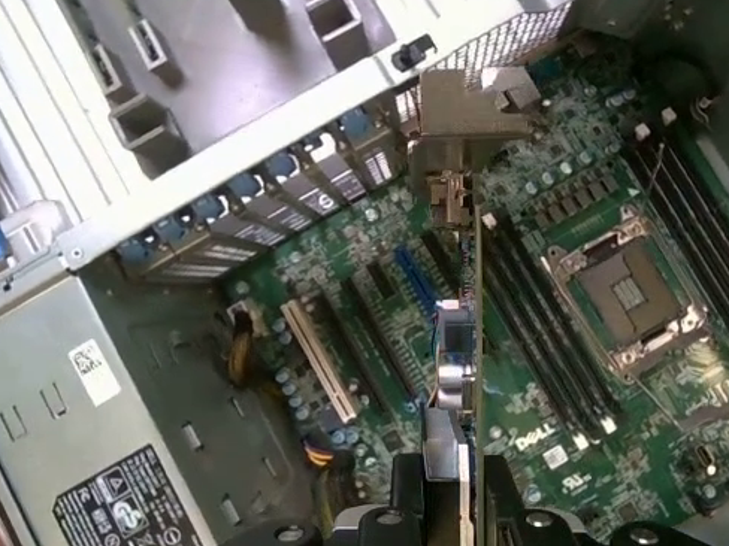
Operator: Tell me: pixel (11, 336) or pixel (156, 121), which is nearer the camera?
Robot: Pixel (11, 336)
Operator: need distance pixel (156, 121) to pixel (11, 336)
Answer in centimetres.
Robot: 20.9 centimeters
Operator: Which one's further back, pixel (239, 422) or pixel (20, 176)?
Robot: Pixel (20, 176)
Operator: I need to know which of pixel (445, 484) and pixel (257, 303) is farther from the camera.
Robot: Pixel (257, 303)
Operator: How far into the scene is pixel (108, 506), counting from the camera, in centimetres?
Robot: 25.4 centimeters
